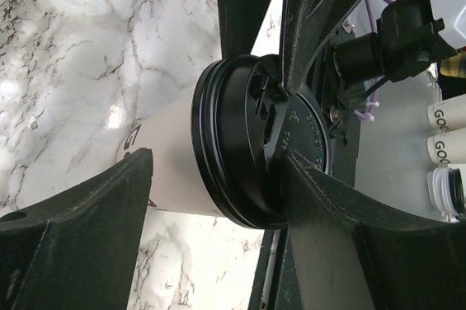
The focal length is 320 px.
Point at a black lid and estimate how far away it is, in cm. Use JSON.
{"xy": [245, 120], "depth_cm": 12.8}
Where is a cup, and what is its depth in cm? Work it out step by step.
Position in the image: (465, 145)
Opposite edges: (458, 130), (458, 163)
Size in the image = 163 - 130 = 33 px
True size ~ 7.1 cm
Depth = focal length * true size / size in the image = 320 * 7.1 / 33 = 68.8 cm
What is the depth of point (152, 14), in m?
0.266
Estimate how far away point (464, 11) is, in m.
0.329
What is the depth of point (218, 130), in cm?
13.2
